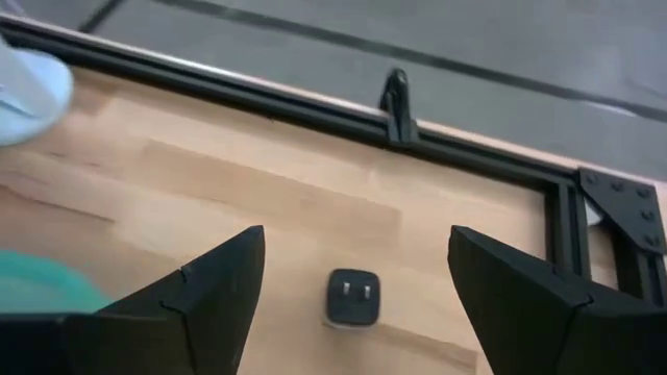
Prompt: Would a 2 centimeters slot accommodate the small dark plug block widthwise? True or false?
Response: false

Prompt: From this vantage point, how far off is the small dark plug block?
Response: 19.6 centimeters

